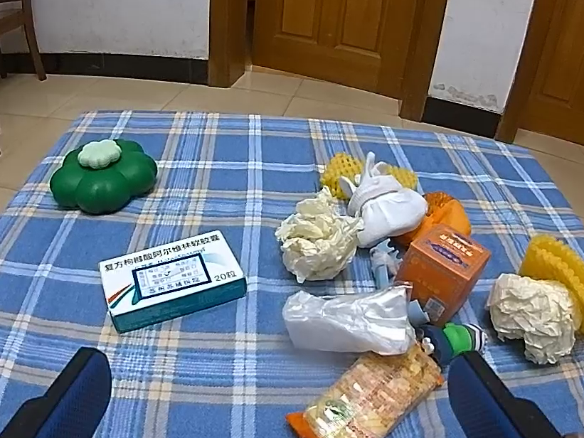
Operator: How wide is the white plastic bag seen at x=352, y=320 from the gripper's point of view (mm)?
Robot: 31 mm
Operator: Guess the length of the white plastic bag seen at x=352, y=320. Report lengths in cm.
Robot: 6.6 cm
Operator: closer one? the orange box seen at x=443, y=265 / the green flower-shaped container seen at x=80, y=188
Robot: the orange box
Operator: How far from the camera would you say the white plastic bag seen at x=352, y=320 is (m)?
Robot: 0.228 m
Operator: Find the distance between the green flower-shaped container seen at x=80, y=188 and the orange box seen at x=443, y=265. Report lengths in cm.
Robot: 28.0 cm
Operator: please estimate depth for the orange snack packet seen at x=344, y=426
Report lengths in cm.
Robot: 19.9 cm
